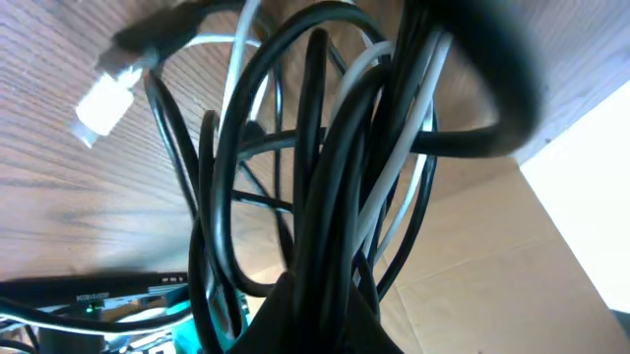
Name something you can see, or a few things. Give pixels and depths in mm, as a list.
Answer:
- white plug (103,102): 146 mm

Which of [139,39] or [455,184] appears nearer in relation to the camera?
[139,39]

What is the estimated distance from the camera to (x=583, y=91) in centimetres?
40.0

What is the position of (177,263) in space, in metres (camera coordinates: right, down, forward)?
(-0.217, 0.133, 0.494)

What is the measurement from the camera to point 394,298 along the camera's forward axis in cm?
81.9

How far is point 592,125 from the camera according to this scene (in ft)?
1.732

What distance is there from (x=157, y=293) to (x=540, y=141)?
72.1 centimetres

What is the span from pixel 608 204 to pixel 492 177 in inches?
10.02

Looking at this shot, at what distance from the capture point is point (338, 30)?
0.510 ft

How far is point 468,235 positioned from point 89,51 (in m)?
0.847

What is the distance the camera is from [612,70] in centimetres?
36.1

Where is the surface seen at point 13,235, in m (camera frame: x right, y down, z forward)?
(-0.223, 0.043, 0.233)

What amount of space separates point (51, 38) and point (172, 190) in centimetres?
15.7

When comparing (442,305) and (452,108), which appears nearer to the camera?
(452,108)

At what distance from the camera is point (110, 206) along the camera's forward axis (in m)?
0.245

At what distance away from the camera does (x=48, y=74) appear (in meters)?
0.124

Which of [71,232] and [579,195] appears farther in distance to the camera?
[579,195]

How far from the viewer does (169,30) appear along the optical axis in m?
0.124
